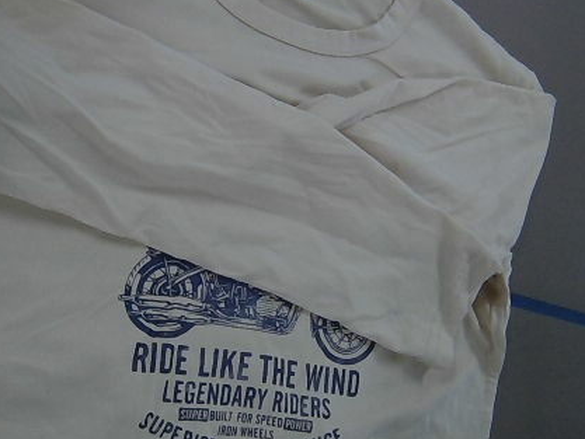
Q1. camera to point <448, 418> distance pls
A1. 456 mm.

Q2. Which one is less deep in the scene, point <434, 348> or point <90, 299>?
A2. Point <90, 299>.

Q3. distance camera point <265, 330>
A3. 400 mm.

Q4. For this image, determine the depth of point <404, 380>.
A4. 444 mm.

